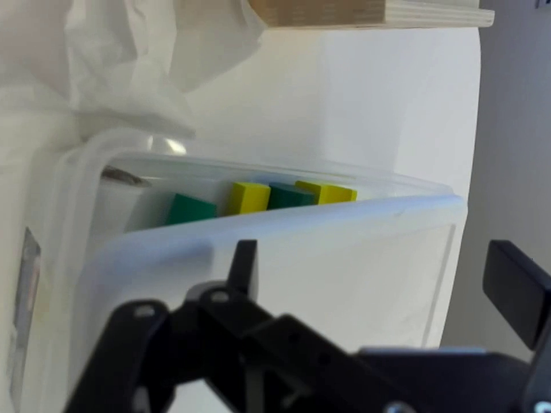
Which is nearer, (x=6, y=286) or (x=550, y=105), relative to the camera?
(x=6, y=286)

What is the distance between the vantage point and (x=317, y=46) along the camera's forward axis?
363mm

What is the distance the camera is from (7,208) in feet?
0.730

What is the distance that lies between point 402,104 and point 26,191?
1.323ft

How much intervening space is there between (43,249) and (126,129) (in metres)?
0.080

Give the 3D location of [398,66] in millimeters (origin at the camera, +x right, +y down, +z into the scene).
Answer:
(138, -157, 467)

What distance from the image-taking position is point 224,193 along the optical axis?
322 mm

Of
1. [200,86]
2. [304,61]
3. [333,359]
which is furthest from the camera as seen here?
[304,61]

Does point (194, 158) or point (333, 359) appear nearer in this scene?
point (333, 359)

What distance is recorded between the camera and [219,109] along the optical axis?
30.4cm

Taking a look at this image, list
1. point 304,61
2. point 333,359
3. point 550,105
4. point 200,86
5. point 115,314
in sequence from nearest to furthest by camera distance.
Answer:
1. point 333,359
2. point 115,314
3. point 200,86
4. point 304,61
5. point 550,105

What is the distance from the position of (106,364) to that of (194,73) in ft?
0.682

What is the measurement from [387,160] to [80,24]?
0.381 meters

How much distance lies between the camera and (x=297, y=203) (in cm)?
33.1

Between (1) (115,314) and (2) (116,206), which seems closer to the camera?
(1) (115,314)

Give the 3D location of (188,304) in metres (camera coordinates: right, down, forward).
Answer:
(-0.025, 0.028, 0.120)

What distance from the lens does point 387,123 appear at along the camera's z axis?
477mm

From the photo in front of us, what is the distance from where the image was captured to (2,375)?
24.0 centimetres

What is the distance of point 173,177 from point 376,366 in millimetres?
224

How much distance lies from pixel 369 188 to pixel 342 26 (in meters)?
0.293

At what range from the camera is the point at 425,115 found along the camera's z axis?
0.544 m

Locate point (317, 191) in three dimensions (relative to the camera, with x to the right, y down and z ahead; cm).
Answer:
(3.6, -1.3, 35.9)

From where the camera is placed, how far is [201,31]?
251mm
